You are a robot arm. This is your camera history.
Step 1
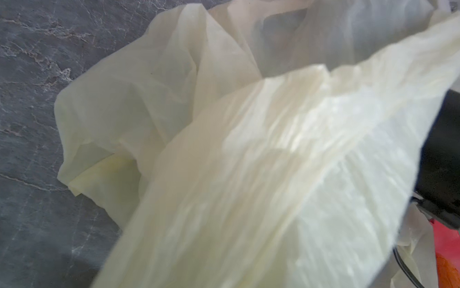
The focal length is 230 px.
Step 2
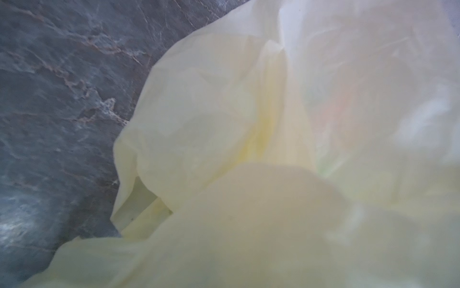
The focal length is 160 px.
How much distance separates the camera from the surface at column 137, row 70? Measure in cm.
Around 9.6 centimeters.
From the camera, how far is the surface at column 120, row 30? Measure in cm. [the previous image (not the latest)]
Roughly 18.2 centimeters.
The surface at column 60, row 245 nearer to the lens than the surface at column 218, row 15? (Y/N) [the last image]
Y
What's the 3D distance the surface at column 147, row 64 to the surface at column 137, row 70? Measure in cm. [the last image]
Roughly 0.7 centimeters in a straight line.
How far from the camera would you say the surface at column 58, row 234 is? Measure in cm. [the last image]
The surface at column 58, row 234 sits about 7.9 centimeters away.
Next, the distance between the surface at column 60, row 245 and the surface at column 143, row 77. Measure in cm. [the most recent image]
About 9.2 centimeters.
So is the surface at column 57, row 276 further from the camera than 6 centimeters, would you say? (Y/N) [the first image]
Y
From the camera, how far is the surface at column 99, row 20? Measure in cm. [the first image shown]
Depth: 17.3 centimeters.
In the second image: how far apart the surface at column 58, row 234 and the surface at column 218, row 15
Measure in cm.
It comes to 16.0 centimeters.
